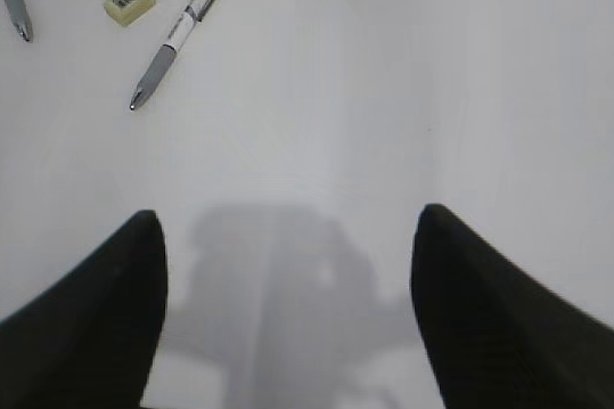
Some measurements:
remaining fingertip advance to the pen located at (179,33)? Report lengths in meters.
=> 0.300
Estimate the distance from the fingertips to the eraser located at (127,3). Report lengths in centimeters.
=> 34.0
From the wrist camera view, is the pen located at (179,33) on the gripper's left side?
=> Yes
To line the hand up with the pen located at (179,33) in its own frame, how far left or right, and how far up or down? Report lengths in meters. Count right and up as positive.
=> (-0.076, -0.030)
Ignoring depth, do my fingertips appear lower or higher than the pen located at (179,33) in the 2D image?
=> Lower
